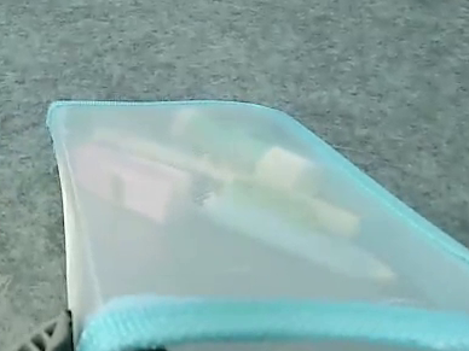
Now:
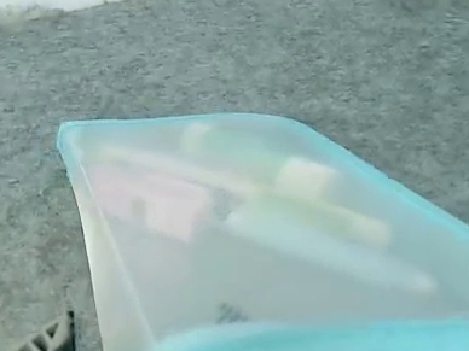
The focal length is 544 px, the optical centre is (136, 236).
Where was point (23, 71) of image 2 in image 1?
[35, 41]
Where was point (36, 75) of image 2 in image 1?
[48, 46]
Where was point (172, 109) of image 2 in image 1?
[182, 91]
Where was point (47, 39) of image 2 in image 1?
[60, 7]
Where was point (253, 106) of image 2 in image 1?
[262, 94]
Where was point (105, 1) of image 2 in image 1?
out of view
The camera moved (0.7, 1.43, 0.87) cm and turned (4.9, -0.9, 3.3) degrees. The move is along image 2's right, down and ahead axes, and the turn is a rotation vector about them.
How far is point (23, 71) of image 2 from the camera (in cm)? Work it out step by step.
Same point in image 1: (35, 41)
Lens distortion: small
With the camera's turn undone = (35, 41) rotated by (-4.9, 0.9, -3.3) degrees = (37, 98)
Disparity in y = 98 - 71 = 27 px
Pixels from centre = 98 - 236 = -138 px
Depth = (focal length × move down - pixels from centre × move ahead) / disparity = (544 × 1.43 - (-138) × 0.87) / 27 = (777.92 - (-120.06)) / 27 = 897.98 / 27 = 33.3 cm
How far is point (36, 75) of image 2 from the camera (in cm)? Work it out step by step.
Same point in image 1: (48, 46)
Lens distortion: small
With the camera's turn undone = (48, 46) rotated by (-4.9, 0.9, -3.3) degrees = (50, 102)
Disparity in y = 102 - 75 = 27 px
Pixels from centre = 102 - 236 = -134 px
Depth = (focal length × move down - pixels from centre × move ahead) / disparity = (544 × 1.43 - (-134) × 0.87) / 27 = (777.92 - (-116.58)) / 27 = 894.5 / 27 = 33.1 cm
